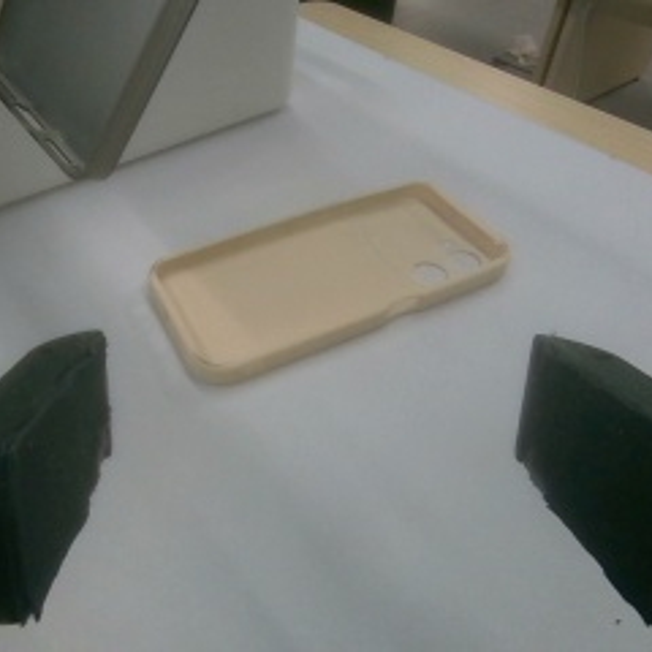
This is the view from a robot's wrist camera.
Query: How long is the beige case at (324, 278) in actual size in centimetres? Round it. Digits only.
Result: 17
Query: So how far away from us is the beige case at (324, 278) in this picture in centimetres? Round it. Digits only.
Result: 29
